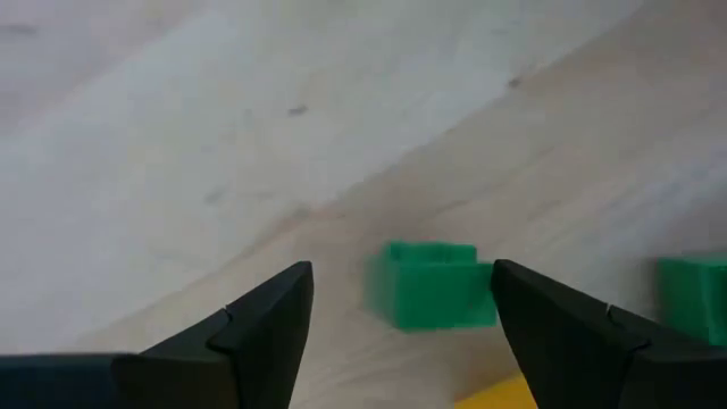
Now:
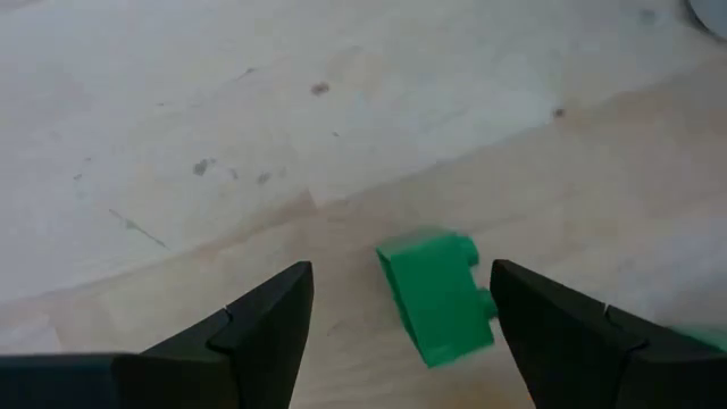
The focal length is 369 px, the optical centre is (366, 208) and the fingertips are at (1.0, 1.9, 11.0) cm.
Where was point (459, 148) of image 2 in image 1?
[429, 132]
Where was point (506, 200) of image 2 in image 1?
[483, 172]
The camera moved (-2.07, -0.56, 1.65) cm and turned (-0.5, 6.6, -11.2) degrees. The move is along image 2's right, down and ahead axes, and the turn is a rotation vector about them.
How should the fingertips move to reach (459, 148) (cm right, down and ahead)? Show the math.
Match in image 1: (429, 132)
Lens distortion: small
Without the rotation = (429, 132) rotated by (0.5, -6.6, 11.2) degrees = (400, 139)
Parallax in x = 400 − 459 = -59 px
Pixels from centre = 400 − 366 = 34 px
Depth = (focal length × move right − pixels from centre × move ahead) ÷ parallax = (369 × (-2.07) − 34 × 1.65) ÷ (-59) = (-763.83 − 56.1) ÷ (-59) = -819.93 ÷ (-59) = 13.9 cm
Right of the camera = (x − centre x) × depth ÷ focal length = (459 − 366) × 13.9 ÷ 369 = 3.5 cm
Down from the camera = (y − centre y) × depth ÷ focal length = (148 − 208) × 13.9 ÷ 369 = -2.3 cm
From the fingertips = (right, down, depth) − fingertips = (3.5, -2.3, 13.9) − (1.0, 1.9, 11.0) = (2.5, -4.2, 2.9) cm
Would the fingertips close on that exact spot? no
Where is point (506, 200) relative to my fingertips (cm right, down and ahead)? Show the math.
Match in image 1: (483, 172)
Lens distortion: small
Without the rotation = (483, 172) rotated by (0.5, -6.6, 11.2) degrees = (443, 189)
Parallax in x = 443 − 506 = -63 px
Pixels from centre = 443 − 366 = 77 px
Depth = (focal length × move right − pixels from centre × move ahead) ÷ parallax = (369 × (-2.07) − 77 × 1.65) ÷ (-63) = (-763.83 − 127.05) ÷ (-63) = -890.88 ÷ (-63) = 14.1 cm
Right of the camera = (x − centre x) × depth ÷ focal length = (506 − 366) × 14.1 ÷ 369 = 5.3 cm
Down from the camera = (y − centre y) × depth ÷ focal length = (200 − 208) × 14.1 ÷ 369 = -0.3 cm
From the fingertips = (right, down, depth) − fingertips = (5.3, -0.3, 14.1) − (1.0, 1.9, 11.0) = (4.3, -2.2, 3.1) cm
Would the fingertips close on that exact spot? no
